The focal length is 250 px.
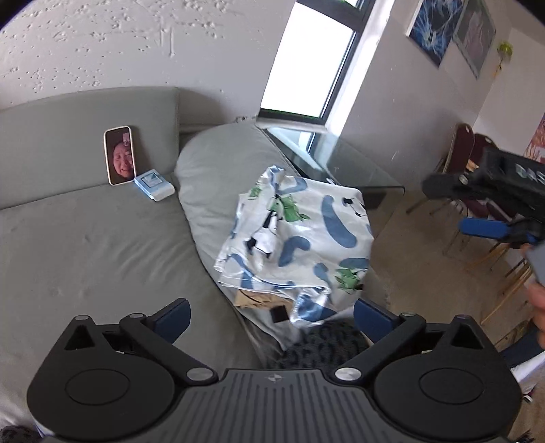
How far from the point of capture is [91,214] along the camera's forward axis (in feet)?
1.624

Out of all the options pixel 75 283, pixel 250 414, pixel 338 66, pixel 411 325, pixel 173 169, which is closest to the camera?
pixel 250 414

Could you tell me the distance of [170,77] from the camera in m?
0.686

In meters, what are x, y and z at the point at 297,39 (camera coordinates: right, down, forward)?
(0.088, -0.854, 0.854)

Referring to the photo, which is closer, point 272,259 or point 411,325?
point 411,325

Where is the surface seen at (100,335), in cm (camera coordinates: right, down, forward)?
(-6.3, 3.5, 7.0)

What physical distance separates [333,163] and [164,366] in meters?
0.993

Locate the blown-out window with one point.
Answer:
(308,61)

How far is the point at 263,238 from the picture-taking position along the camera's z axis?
16.33 inches

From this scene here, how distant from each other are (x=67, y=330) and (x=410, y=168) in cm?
224.8

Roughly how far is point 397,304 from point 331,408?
1.265 meters

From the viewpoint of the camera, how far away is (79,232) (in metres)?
0.446

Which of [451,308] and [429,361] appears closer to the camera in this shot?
[429,361]

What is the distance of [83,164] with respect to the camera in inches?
21.93

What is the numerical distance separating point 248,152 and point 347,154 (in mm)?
611

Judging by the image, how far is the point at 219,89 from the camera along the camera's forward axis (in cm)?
81.5

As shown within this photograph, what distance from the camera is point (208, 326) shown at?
15.78 inches

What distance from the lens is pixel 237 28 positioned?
0.666 meters
